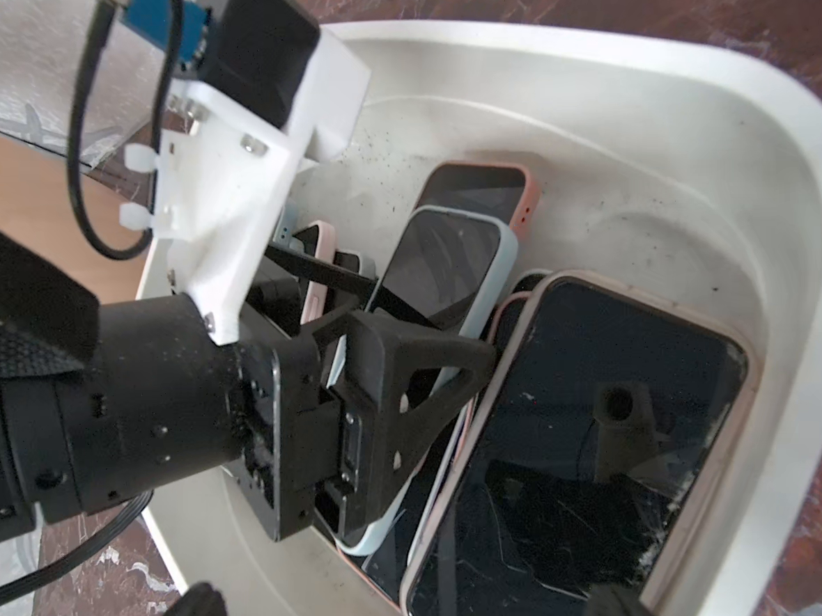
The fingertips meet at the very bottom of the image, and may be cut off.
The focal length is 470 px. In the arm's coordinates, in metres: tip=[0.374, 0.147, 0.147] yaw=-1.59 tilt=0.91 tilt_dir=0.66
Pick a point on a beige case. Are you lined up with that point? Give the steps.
Beige case: pixel (714, 466)
Going straight down, the gripper lands at: (580, 529)
Error right in the image: about 0.043 m
Error up in the image: about 0.022 m
Image right, in the arm's axes = (cos(yaw), sin(yaw)) = (cos(-1.59), sin(-1.59)) = (-0.019, -1.000)
Image up, in the arm's axes = (-sin(yaw), cos(yaw)) = (1.000, -0.019)
Move = error right * image right + error up * image up = 0.043 * (-0.019, -1.000) + 0.022 * (1.000, -0.019) = (0.021, -0.043) m
New position = tip + move = (0.374, 0.147) + (0.021, -0.043) = (0.395, 0.104) m
Length of the move = sqrt(0.021^2 + (-0.043)^2) = 0.048 m
Lined up (within 0.02 m)? 0.048 >= 0.02, so no
